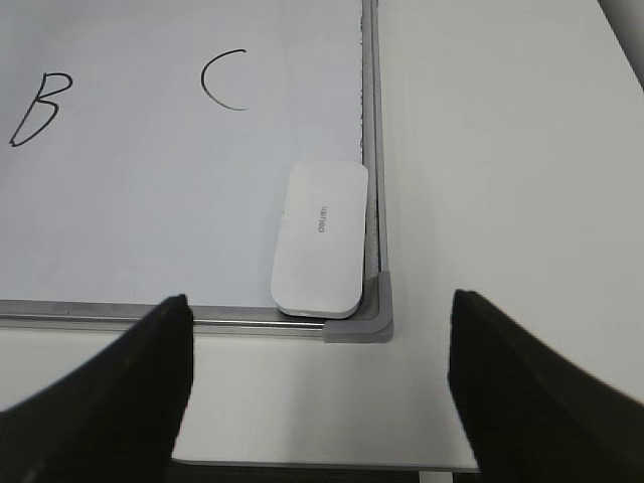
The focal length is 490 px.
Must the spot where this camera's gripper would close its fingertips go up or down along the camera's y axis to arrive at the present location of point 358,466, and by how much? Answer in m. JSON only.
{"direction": "down", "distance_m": 0.115}

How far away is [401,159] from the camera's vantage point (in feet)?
1.369

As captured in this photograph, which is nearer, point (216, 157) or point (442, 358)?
point (442, 358)

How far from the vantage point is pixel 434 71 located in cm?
48.3

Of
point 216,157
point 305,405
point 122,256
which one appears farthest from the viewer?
point 216,157

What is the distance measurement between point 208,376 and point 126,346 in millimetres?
239

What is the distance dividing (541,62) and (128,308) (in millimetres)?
432

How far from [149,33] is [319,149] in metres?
0.249

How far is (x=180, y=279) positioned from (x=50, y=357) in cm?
9.5

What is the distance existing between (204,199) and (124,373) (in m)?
0.318

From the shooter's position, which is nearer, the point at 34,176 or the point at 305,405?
the point at 305,405

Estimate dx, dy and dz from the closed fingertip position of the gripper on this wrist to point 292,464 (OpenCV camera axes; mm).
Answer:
(-17, 114, 167)

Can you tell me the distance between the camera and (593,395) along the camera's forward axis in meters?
0.075

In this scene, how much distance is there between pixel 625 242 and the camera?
0.363m

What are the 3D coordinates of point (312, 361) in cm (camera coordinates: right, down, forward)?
(-0.8, 9.0, 32.0)

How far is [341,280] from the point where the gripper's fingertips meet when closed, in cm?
21.8

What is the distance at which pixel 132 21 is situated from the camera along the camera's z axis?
53.8 centimetres

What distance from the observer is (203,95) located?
1.530 ft

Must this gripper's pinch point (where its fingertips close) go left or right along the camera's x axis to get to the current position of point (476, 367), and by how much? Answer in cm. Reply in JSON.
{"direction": "right", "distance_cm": 3.2}

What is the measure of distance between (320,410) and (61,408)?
9.75 inches

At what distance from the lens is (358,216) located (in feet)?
1.190

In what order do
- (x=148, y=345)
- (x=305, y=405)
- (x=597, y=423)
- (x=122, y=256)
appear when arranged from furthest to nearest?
(x=122, y=256), (x=305, y=405), (x=148, y=345), (x=597, y=423)

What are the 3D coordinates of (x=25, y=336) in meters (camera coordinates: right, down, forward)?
(-0.202, 0.077, 0.337)

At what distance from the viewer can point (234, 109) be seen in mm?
454

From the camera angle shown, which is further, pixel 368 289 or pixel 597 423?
pixel 368 289

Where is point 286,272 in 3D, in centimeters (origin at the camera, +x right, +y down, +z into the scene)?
(-2.6, 3.4, 34.3)

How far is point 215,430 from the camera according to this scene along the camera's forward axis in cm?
29.9
